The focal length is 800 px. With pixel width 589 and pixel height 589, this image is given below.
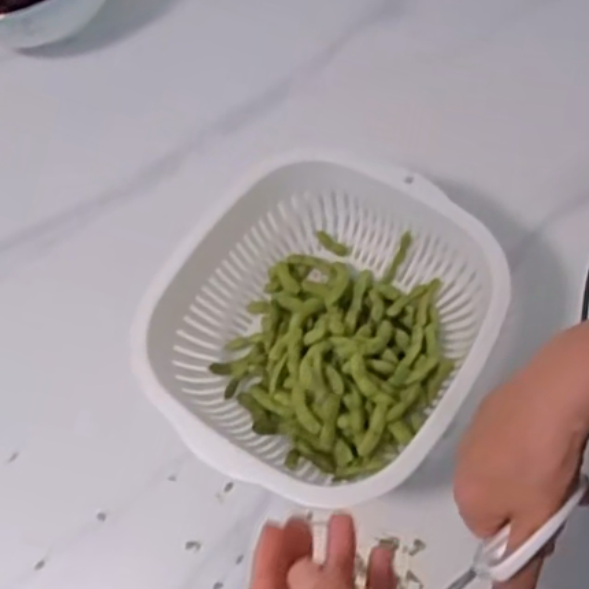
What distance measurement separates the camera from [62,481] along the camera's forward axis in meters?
0.672

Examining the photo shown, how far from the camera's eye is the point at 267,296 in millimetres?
690

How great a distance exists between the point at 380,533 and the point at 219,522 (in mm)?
119

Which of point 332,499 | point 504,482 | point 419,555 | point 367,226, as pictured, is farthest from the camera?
point 367,226

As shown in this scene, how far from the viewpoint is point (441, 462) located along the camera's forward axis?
2.026ft

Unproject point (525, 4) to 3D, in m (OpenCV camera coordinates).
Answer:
(0.245, -0.307, 0.791)

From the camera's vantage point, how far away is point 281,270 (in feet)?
2.251

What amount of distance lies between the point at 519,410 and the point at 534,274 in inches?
9.70

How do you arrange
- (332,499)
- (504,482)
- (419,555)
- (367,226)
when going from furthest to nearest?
(367,226)
(419,555)
(332,499)
(504,482)

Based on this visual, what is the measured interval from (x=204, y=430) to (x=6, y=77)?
19.41 inches

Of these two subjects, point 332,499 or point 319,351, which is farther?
point 319,351

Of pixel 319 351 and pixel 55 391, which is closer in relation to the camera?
pixel 319 351

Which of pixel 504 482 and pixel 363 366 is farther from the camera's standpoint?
pixel 363 366

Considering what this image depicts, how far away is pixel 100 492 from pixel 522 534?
0.353 meters

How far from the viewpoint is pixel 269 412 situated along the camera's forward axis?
2.099ft

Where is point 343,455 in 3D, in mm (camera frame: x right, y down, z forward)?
(38, 114, 602)

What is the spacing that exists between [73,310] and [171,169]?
162 millimetres

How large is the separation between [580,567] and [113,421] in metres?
0.374

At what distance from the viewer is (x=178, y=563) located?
0.630 m

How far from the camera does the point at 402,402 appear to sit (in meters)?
0.597

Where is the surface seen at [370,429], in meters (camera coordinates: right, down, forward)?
(0.057, 0.095, 0.590)

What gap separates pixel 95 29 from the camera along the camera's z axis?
87.1 centimetres

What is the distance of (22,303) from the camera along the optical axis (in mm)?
743
